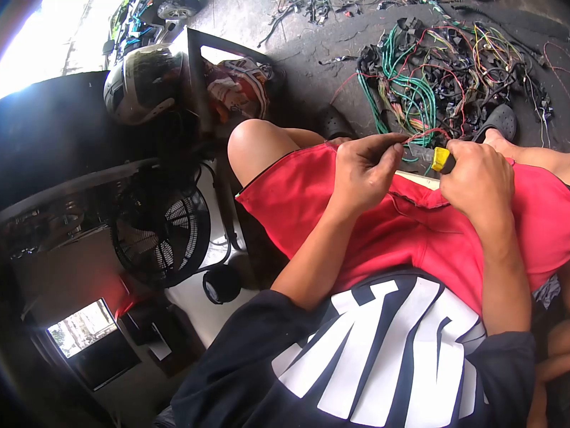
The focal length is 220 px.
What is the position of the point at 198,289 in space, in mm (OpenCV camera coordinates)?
(-956, 816, 2168)

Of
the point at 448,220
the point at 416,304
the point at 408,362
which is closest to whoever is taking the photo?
the point at 408,362

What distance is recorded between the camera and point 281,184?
1.037ft

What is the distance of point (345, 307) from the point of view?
0.30m

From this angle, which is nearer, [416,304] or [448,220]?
[416,304]

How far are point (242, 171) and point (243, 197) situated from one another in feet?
0.20

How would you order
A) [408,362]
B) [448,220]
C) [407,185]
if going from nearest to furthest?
1. [408,362]
2. [448,220]
3. [407,185]

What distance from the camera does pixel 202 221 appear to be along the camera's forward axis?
1.13m

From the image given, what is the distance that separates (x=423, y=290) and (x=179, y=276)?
111.9 cm

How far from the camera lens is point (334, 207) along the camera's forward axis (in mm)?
261

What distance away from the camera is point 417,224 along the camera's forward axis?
0.30m

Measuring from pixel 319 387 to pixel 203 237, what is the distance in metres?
1.08

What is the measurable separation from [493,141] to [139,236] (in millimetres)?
1357

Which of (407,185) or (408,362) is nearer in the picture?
(408,362)

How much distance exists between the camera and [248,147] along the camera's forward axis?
0.34 m

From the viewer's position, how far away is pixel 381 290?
0.26 meters

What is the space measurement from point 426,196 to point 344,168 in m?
0.20

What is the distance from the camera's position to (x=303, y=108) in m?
0.86

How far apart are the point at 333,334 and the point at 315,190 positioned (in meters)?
0.20

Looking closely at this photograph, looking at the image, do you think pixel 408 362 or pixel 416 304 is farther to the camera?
pixel 416 304

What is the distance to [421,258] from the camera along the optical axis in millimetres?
247

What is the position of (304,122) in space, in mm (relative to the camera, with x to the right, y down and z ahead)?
(79, -389, 886)

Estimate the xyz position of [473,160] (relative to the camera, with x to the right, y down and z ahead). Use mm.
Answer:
(190, -56, 158)
